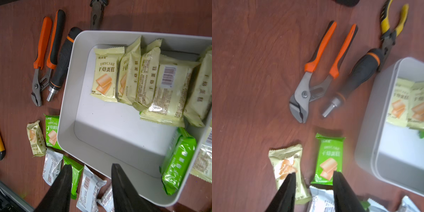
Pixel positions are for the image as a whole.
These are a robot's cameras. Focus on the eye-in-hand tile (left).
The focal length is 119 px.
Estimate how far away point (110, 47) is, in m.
0.217
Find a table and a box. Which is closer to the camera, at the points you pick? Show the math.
Table: pixel (11, 54), depth ≈ 36.1 cm
Box: pixel (69, 102), depth ≈ 22.3 cm
Depths: 22.3 < 36.1
Answer: box
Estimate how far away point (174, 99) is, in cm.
15.2
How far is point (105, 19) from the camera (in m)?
0.221
